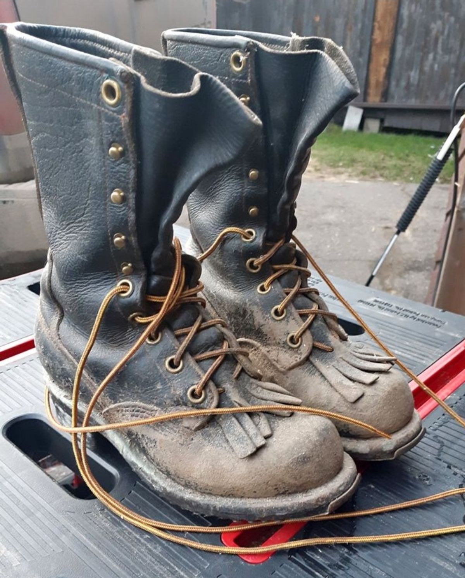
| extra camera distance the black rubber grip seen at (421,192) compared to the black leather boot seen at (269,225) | 486 millimetres |
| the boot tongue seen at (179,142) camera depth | 612 millimetres |
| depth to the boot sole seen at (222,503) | 664 millimetres |
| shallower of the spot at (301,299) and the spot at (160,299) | the spot at (160,299) |
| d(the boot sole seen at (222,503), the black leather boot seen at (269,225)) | 238 millimetres |
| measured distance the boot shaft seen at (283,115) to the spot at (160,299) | 178 millimetres |
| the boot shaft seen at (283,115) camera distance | 715 millimetres |
